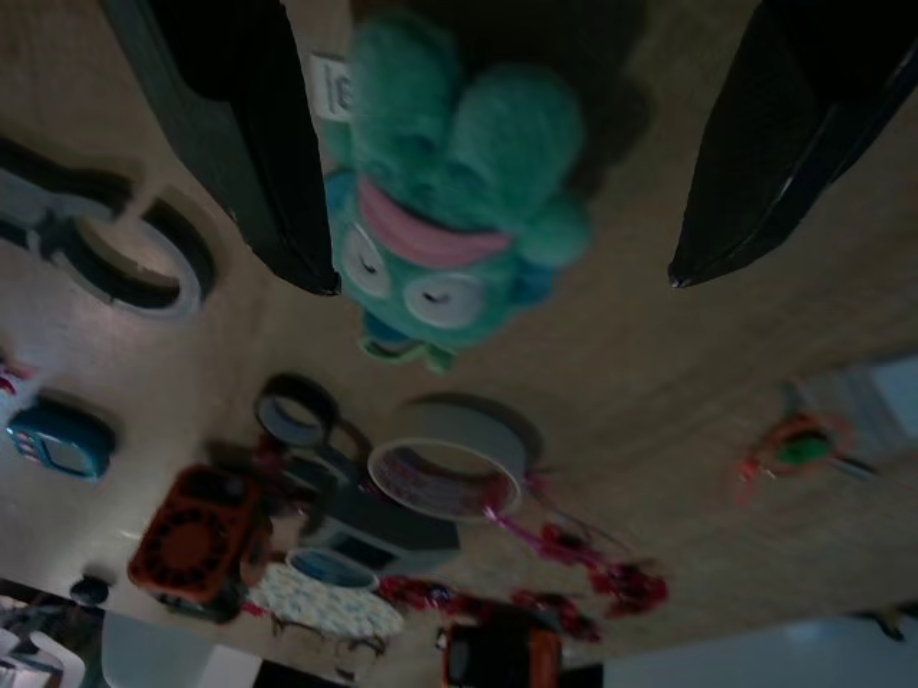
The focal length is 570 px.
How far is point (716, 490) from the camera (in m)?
0.304
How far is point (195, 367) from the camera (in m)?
0.313
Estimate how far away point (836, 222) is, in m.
0.177
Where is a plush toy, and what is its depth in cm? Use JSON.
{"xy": [456, 222], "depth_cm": 14.6}
